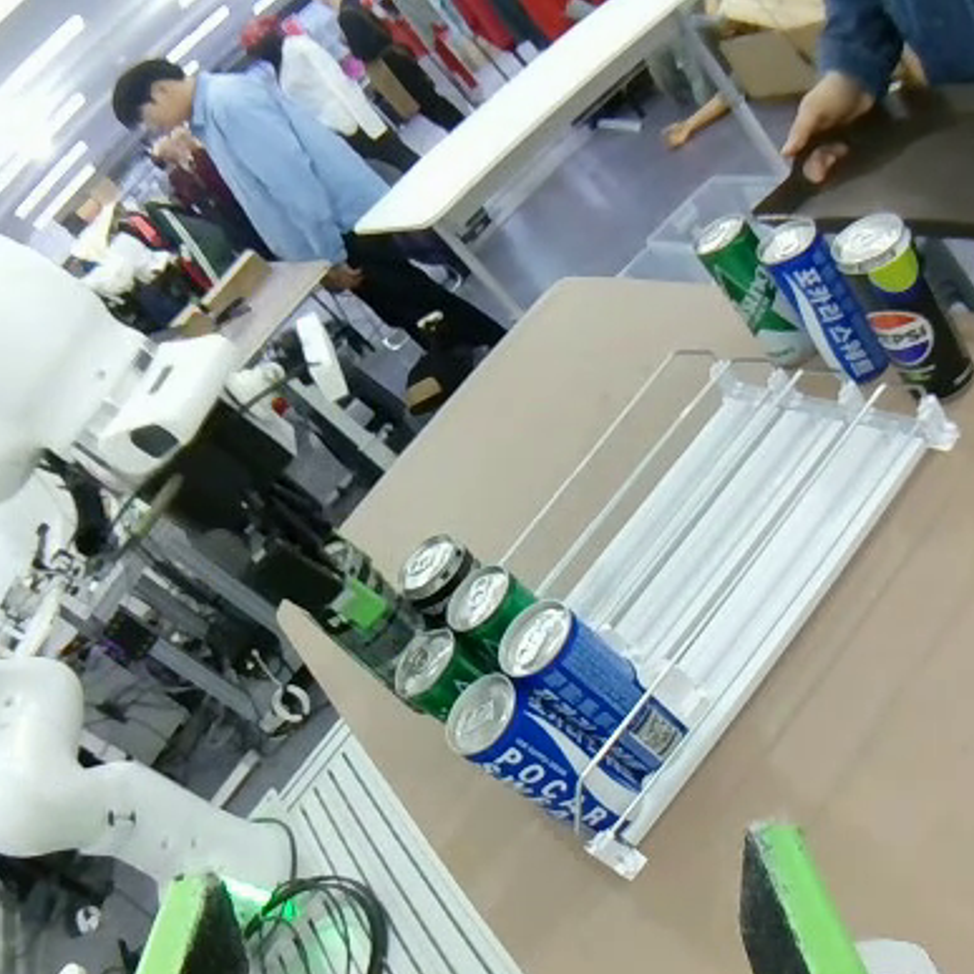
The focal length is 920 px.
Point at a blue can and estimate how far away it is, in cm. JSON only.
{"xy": [494, 726], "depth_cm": 50.9}
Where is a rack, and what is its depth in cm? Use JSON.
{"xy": [751, 492], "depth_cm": 68.8}
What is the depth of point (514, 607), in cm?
57.9
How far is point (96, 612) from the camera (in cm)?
250.5
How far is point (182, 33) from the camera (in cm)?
449.0
